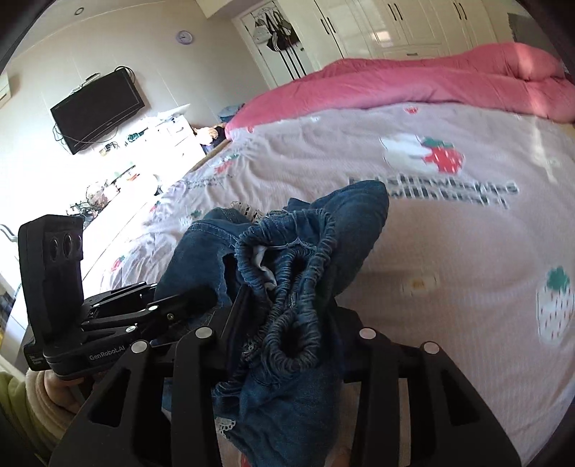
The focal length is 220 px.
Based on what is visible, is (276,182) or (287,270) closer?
(287,270)

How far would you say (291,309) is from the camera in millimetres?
95

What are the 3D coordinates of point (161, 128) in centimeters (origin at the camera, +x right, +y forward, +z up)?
(-95.3, 134.6, 83.8)

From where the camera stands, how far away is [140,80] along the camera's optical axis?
52.23 inches

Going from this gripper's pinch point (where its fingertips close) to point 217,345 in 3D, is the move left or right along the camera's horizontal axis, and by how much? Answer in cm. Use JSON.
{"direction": "left", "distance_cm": 2.6}

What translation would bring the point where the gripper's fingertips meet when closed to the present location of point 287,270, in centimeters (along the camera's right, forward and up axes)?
(0.0, -2.1, 2.0)

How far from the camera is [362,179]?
315 millimetres

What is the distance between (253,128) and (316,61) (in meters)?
2.15

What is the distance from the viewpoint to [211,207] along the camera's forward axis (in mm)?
461

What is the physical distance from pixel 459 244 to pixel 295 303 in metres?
0.18

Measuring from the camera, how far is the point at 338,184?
329 millimetres

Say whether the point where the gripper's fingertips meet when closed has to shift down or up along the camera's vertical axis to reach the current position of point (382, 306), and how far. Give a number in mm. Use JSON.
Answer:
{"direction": "down", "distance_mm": 22}

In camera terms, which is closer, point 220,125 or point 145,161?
point 145,161

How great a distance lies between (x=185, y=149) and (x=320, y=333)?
1.83m

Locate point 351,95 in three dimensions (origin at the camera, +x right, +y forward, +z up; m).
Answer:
(0.198, 0.546, 0.427)

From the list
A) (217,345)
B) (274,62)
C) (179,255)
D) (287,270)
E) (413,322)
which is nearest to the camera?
(217,345)

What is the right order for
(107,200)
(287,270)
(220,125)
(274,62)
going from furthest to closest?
1. (274,62)
2. (220,125)
3. (107,200)
4. (287,270)

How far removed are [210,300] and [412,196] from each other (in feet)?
0.83

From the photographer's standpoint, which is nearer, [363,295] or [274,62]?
[363,295]

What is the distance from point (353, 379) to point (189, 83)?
2678mm

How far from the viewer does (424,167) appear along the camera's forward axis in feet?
0.90

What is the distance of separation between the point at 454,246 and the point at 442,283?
48mm

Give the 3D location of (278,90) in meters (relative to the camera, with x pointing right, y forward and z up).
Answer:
(-0.031, 0.836, 0.660)

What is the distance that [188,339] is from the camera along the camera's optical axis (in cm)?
7.0

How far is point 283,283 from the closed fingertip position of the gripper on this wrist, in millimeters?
28

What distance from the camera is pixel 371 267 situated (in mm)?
202

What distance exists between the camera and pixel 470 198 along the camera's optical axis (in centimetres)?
19.8
